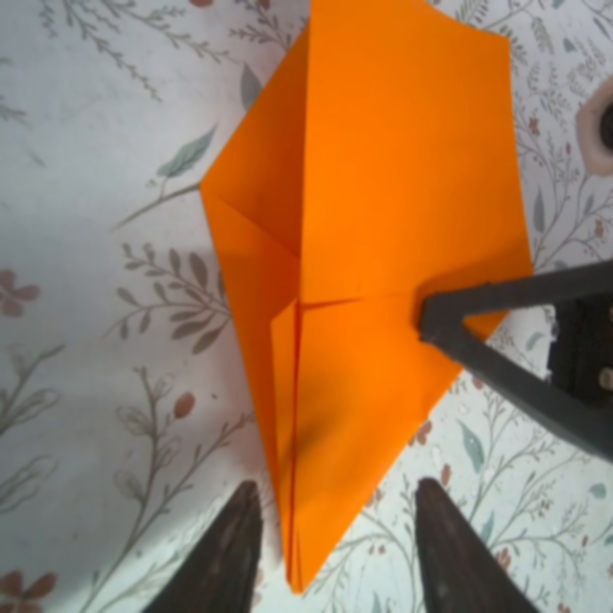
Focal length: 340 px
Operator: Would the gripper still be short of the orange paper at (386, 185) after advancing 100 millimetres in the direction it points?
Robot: No.
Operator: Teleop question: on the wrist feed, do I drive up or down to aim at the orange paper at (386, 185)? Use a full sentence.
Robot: Judging by the wrist camera, the tool tip reaches alignment with the orange paper at (386, 185) by moving up.
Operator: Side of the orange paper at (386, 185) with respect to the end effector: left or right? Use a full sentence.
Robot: Relative to my fingers, the orange paper at (386, 185) is on my right.
